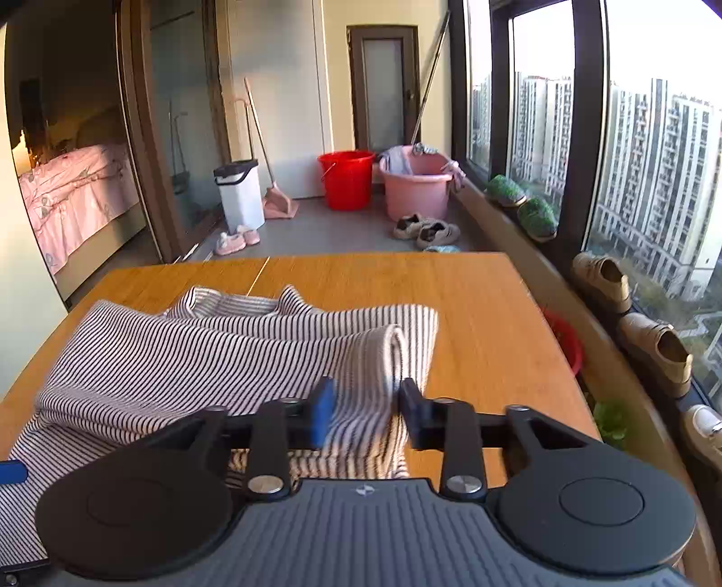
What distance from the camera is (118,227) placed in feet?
5.40

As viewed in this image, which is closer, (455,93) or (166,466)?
(166,466)

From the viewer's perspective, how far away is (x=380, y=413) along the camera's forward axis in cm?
12.6

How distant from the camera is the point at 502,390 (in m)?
0.20

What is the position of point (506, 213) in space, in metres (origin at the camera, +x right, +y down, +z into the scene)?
(0.592, -0.386, 1.282)

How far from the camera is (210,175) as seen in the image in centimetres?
196.4

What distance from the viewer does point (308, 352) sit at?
0.533 ft

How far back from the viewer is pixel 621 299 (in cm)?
63.7

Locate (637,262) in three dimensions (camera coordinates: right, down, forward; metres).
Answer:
(0.727, -0.118, 0.677)

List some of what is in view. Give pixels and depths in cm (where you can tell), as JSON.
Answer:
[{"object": "red bucket", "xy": [346, 179], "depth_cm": 182.8}, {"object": "bed", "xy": [68, 190]}, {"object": "pink basin", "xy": [418, 185], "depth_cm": 155.8}, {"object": "white bin", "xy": [239, 194], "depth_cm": 162.0}]

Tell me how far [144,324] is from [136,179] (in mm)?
1435

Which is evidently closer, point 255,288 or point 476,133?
point 255,288

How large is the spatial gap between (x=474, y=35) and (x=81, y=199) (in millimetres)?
2397

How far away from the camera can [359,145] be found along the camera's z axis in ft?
6.70

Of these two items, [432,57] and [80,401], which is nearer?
[80,401]

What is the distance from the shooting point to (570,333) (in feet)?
2.51

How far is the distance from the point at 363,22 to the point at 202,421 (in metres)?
2.33

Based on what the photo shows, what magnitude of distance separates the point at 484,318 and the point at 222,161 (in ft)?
7.30
